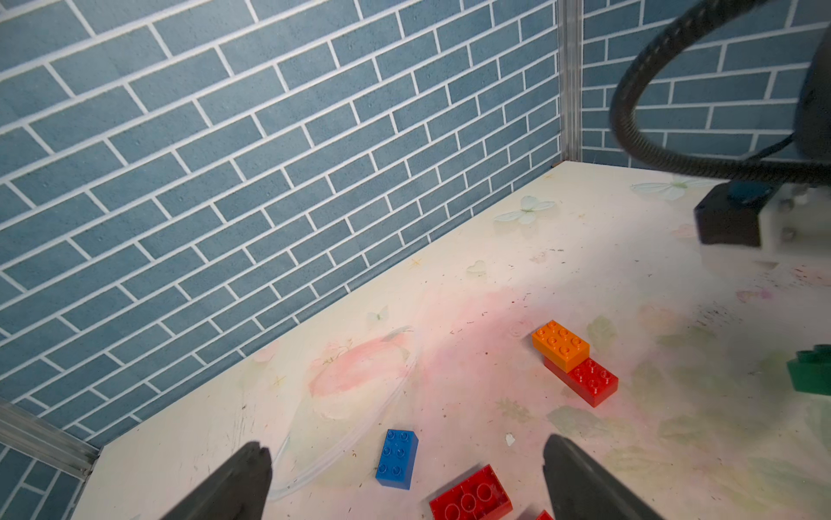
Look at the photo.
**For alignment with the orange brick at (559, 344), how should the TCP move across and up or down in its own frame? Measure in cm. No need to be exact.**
Right 16cm; down 11cm

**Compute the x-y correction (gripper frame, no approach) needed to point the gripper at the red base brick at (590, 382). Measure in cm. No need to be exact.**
Right 18cm; down 13cm

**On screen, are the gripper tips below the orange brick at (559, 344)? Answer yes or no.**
Yes

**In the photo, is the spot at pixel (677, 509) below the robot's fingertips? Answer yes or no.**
Yes

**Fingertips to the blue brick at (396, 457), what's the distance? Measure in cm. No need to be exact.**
24cm

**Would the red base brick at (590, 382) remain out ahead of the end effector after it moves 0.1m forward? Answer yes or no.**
Yes

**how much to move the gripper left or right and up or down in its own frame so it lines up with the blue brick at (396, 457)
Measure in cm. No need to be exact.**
Left 1cm; down 20cm

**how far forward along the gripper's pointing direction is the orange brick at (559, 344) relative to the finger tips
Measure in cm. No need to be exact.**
18cm

